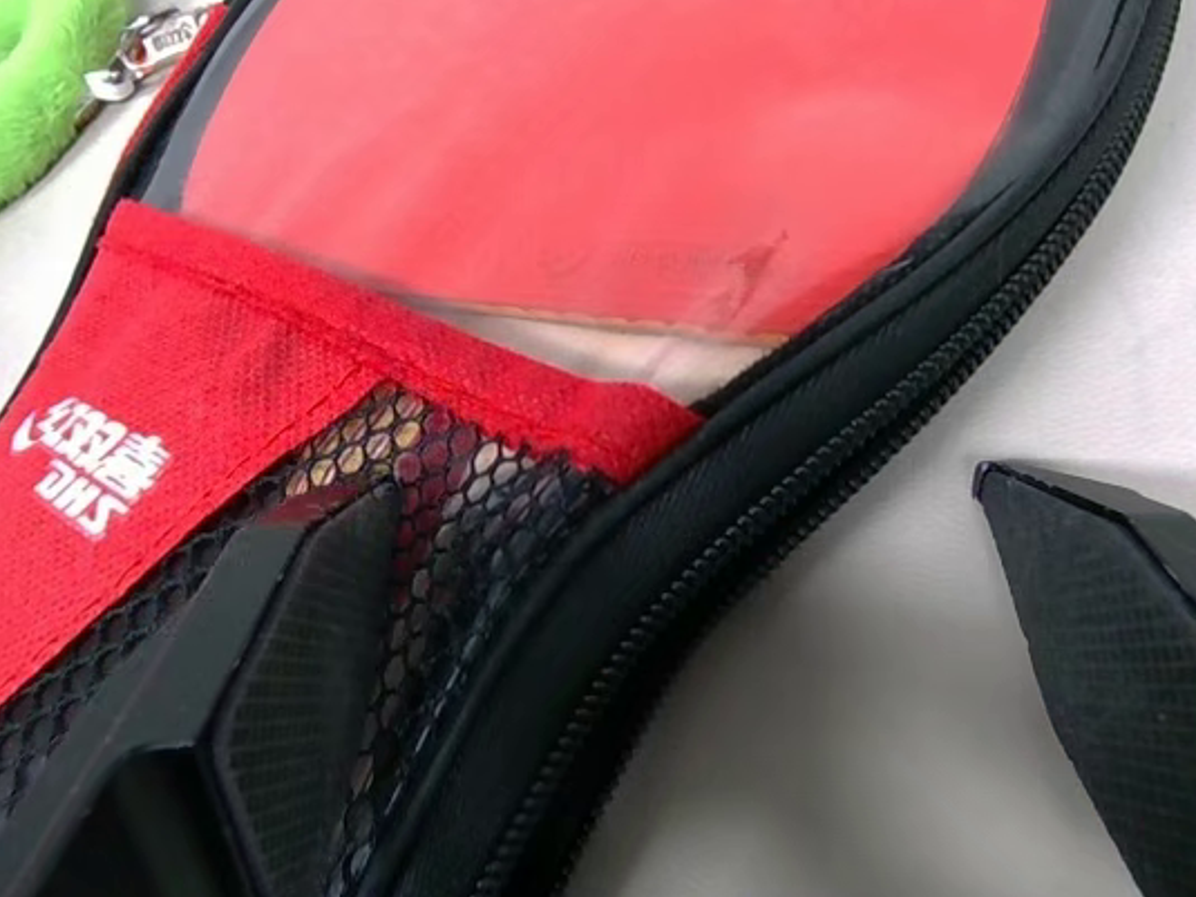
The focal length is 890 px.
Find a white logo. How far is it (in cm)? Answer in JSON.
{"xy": [103, 466], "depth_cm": 12.7}
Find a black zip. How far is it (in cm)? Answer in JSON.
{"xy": [779, 522], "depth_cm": 9.6}
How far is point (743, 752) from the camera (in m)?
0.098
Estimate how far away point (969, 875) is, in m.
0.088
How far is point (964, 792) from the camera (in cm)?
9.1
